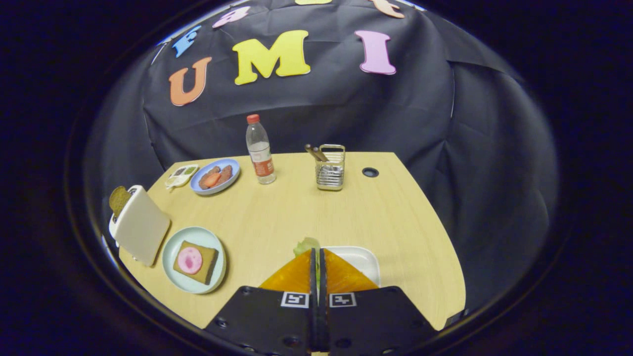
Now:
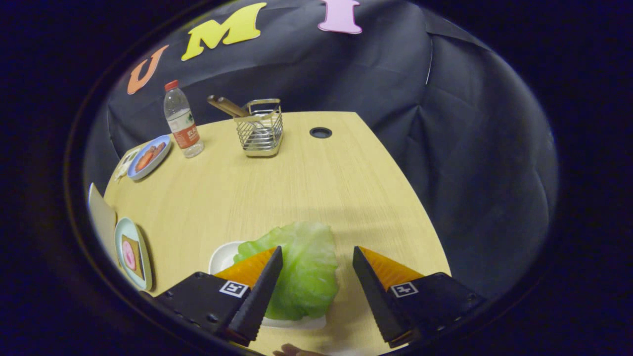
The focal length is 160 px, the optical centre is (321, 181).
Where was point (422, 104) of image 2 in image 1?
[447, 139]
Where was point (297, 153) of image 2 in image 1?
[356, 190]
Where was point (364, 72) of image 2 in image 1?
[400, 114]
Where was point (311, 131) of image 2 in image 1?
[363, 170]
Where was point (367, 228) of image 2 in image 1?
[406, 240]
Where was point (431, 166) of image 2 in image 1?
[454, 195]
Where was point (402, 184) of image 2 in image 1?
[429, 211]
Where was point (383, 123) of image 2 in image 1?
[415, 158]
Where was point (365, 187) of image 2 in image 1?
[405, 213]
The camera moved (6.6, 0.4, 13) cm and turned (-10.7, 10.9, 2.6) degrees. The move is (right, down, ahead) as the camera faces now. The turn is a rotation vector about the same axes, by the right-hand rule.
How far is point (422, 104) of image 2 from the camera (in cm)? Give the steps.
In image 1: (447, 139)
Lens distortion: too large to triangulate
Depth ≈ 54.0 cm
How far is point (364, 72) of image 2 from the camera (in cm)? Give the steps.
In image 1: (400, 114)
Lens distortion: too large to triangulate
Depth ≈ 48.8 cm
